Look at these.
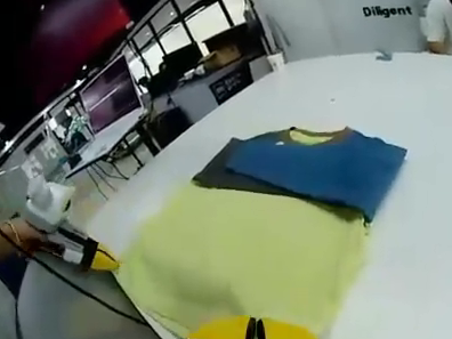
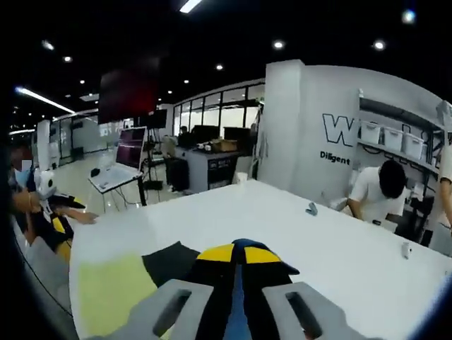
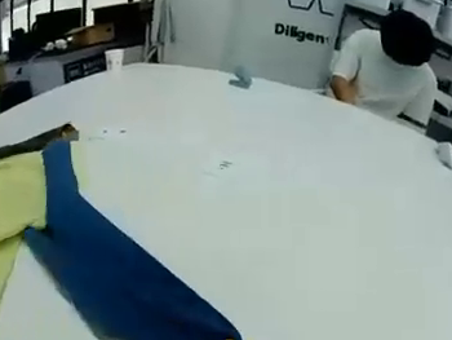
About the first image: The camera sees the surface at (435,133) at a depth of 0.295 metres.
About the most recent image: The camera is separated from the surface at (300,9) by 2.101 metres.
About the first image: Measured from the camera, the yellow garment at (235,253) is 0.286 metres away.
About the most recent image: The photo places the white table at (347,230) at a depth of 0.291 metres.
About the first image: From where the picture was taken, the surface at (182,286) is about 0.281 metres away.
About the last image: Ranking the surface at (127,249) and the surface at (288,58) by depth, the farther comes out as the surface at (288,58).
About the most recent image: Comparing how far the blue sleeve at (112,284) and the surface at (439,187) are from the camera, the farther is the surface at (439,187).
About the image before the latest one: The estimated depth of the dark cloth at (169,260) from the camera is 0.356 metres.
